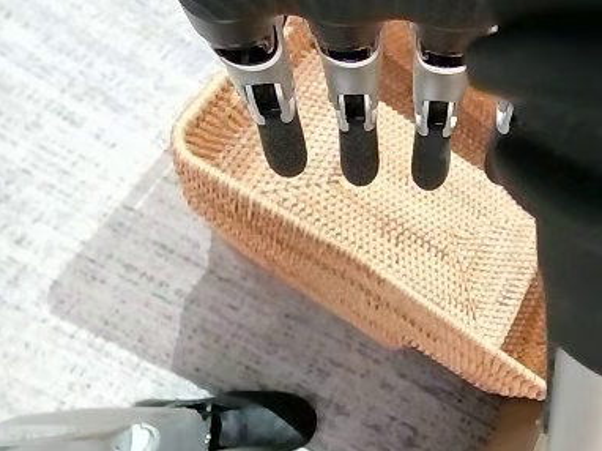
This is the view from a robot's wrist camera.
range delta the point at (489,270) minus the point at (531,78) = 430 millimetres
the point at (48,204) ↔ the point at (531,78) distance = 591 millimetres
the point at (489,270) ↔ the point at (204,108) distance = 309 millimetres
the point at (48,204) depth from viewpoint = 571 millimetres
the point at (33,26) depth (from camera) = 630 millimetres
